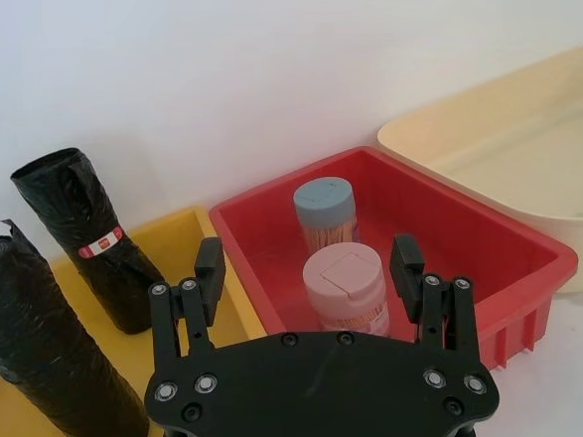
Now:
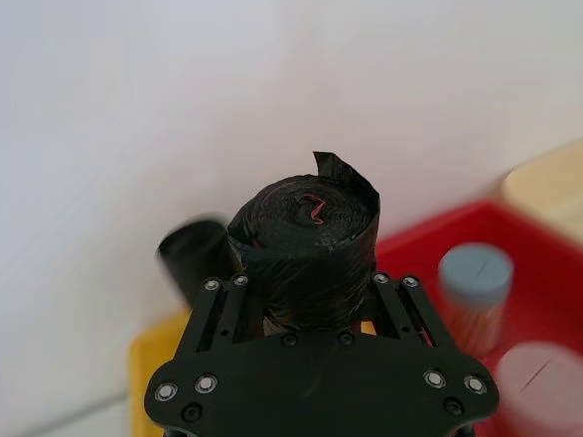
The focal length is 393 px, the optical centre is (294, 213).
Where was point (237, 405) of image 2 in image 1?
on the gripper
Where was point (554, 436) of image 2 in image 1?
[336, 308]
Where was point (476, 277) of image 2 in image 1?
[320, 200]
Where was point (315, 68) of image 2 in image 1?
[169, 16]
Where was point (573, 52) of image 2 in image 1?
[439, 11]
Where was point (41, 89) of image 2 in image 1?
out of view
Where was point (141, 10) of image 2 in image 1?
out of view
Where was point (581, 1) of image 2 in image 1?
out of view
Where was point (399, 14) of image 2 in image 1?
out of view
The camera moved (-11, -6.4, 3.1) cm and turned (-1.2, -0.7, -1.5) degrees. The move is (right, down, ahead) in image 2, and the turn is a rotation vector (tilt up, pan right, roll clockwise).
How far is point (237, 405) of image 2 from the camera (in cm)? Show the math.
Match in image 1: it moves with the camera, so can't triangulate
Depth ≈ 10.7 cm
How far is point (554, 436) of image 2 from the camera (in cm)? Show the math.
Match in image 1: (336, 308)
Lens distortion: small
With the camera's turn undone = (336, 308) rotated by (1.2, 0.7, 1.5) degrees = (338, 301)
Disparity in x = 338 − 554 = -216 px
Pixels from centre = 338 − 294 = 44 px
Depth = (focal length × move right − pixels from centre × move ahead) ÷ disparity = (393 × (-11) − 44 × 3.1) ÷ (-216) = (-4323 − 136.4) ÷ (-216) = -4459.4 ÷ (-216) = 20.6 cm
